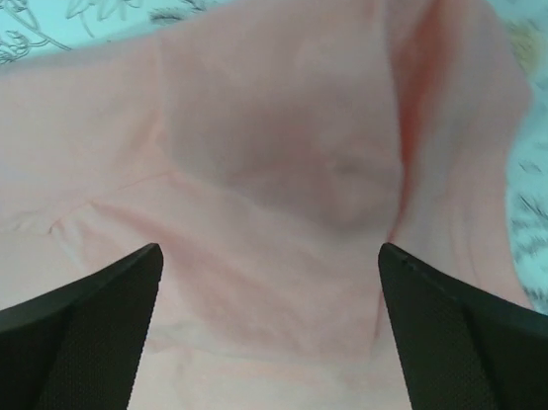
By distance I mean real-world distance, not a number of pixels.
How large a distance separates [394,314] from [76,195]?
19.6 cm

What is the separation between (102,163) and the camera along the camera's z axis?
8.71 inches

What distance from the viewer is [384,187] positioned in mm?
195

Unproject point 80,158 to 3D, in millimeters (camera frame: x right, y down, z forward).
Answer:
(-112, -27, 222)

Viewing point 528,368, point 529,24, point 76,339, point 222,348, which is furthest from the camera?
point 222,348

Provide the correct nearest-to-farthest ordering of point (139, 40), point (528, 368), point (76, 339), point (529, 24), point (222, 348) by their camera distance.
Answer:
point (528, 368)
point (76, 339)
point (529, 24)
point (139, 40)
point (222, 348)

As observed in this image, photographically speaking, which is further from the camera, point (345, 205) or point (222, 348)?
point (222, 348)

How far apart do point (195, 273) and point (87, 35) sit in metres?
0.14

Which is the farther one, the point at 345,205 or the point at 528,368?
the point at 345,205

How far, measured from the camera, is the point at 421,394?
0.11 meters

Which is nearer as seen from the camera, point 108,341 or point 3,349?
point 3,349

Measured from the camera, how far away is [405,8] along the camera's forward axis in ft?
0.52

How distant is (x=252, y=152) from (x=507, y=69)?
0.393ft

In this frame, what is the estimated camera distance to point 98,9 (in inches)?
7.17

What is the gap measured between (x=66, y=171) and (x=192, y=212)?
3.13 inches

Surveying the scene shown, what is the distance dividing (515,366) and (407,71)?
0.14 m

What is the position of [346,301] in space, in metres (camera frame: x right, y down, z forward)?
(0.043, 0.058, 0.232)

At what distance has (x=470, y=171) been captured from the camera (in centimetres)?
18.3

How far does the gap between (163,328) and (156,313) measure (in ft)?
0.04

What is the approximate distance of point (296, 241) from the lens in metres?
0.22

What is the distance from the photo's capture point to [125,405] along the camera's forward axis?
11.3 cm

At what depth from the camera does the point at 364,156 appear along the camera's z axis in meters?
0.19

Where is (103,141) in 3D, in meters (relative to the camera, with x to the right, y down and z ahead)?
(-0.095, -0.035, 0.214)
